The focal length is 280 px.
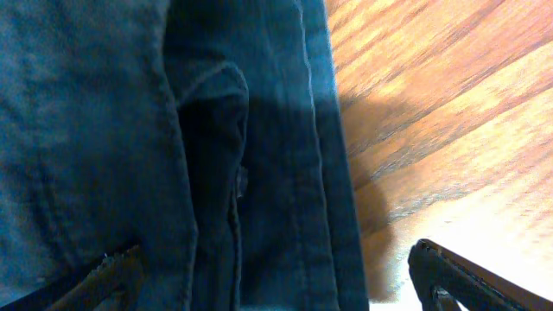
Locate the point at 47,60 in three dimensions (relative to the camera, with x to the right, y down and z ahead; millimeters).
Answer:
(-72, -30, 87)

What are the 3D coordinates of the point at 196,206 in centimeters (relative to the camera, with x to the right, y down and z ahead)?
(-2.8, 1.7, 9.7)

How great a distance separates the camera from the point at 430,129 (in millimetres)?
106

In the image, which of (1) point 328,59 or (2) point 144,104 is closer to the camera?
(2) point 144,104

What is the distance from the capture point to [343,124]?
0.109 m

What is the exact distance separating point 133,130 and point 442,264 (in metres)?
0.099

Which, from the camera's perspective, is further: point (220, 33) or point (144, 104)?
point (220, 33)

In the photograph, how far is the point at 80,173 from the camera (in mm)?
89

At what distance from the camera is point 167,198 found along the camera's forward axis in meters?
0.089

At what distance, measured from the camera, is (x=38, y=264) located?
8.9 centimetres

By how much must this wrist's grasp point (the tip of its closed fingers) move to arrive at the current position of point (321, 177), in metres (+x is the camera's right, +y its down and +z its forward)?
(0.017, -0.026, 0.011)

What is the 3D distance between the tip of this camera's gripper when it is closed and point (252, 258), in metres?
0.014

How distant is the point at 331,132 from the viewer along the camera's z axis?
0.107 m

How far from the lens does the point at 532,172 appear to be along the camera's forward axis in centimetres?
10.2

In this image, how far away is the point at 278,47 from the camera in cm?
10.9

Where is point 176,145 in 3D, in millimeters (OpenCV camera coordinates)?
(-32, -3, 89)

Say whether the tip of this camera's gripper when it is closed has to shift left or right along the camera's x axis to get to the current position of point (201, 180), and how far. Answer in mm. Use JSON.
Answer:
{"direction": "left", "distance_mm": 26}

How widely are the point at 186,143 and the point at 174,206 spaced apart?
2.3 centimetres

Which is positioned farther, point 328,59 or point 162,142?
point 328,59

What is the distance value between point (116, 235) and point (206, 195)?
1.23 inches

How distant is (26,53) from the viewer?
0.284ft

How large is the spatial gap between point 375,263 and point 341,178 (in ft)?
0.116

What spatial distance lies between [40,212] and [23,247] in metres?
0.012

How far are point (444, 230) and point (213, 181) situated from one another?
8.8 centimetres
